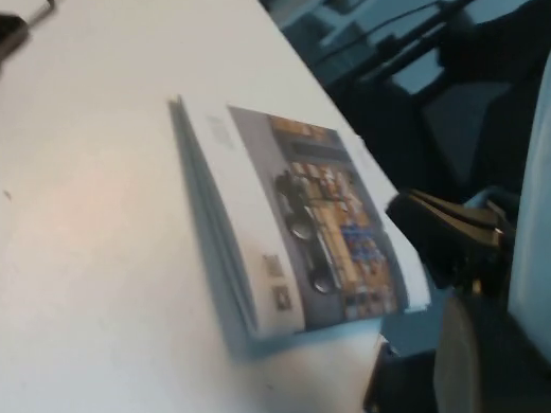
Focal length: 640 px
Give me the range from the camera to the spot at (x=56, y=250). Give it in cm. 36.6 cm.
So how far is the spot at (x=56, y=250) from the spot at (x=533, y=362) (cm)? 32.2 cm.
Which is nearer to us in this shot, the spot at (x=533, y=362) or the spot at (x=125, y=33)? The spot at (x=533, y=362).
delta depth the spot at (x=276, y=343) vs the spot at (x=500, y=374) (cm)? 39.4 cm.
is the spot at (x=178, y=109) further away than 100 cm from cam No.
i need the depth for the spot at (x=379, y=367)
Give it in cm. 54.9 cm.
